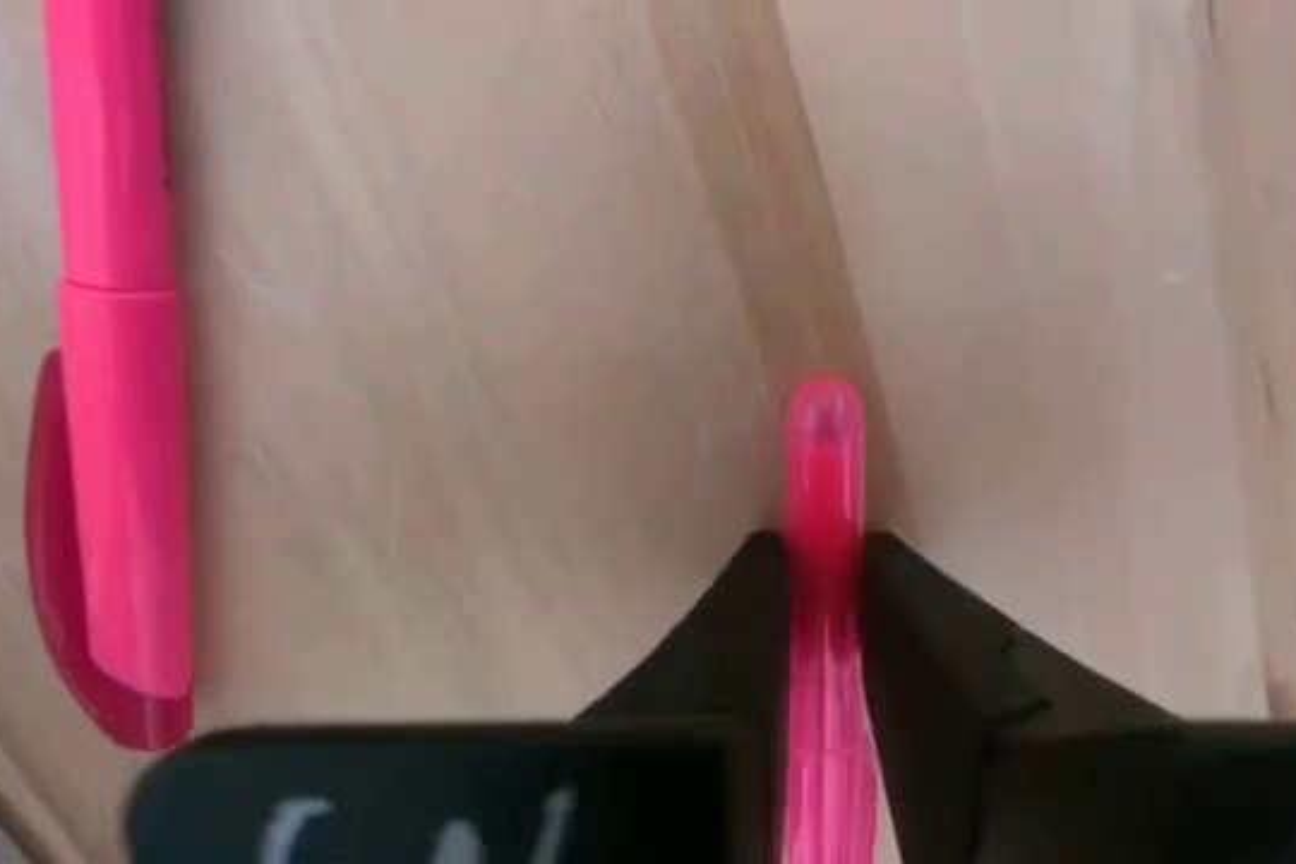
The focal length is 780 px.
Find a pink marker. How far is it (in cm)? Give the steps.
Position in the image: (109, 507)
Opposite edges: (42, 375), (184, 372)
Size in pixels = √((184 - 42)² + (375 - 372)²) = 142 px
True size ≈ 1.7 cm
Depth = focal length × true size / size in pixels = 780 × 1.7 / 142 = 9.3 cm
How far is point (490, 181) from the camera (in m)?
0.088
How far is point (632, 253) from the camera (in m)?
0.091
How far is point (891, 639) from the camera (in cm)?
8.3
